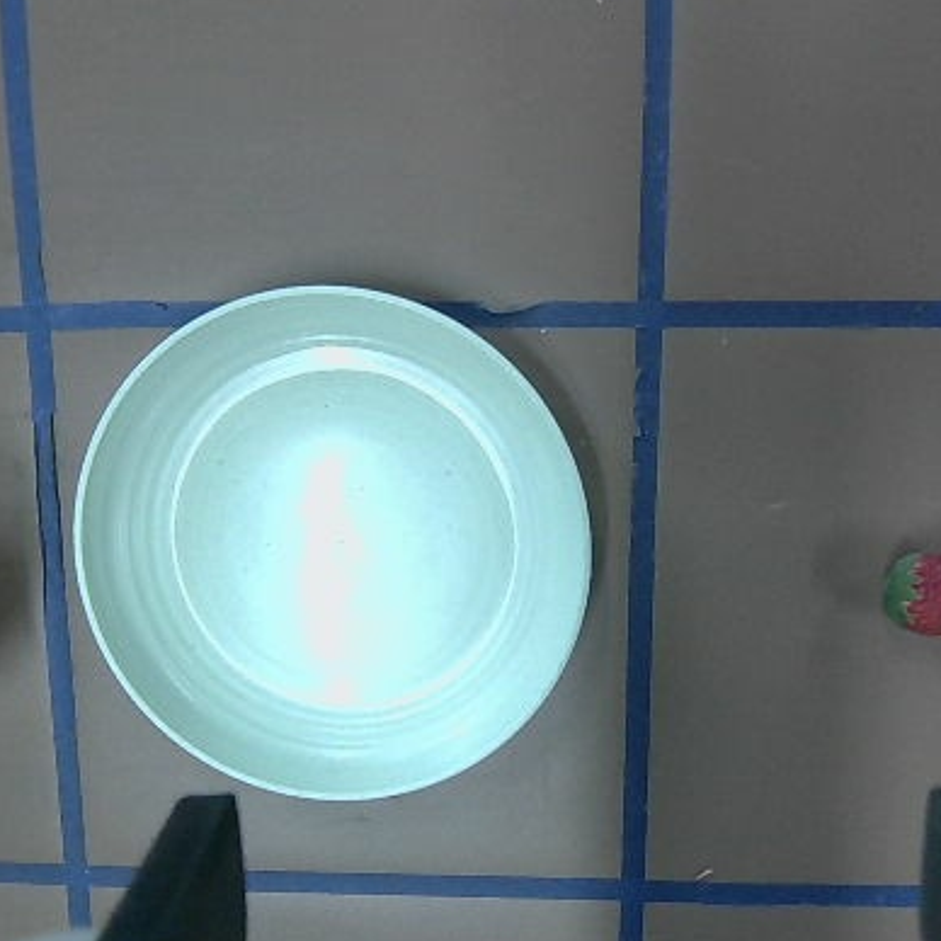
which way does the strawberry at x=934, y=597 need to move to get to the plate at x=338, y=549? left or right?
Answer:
left
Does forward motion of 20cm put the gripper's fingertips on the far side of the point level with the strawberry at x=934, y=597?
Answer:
no
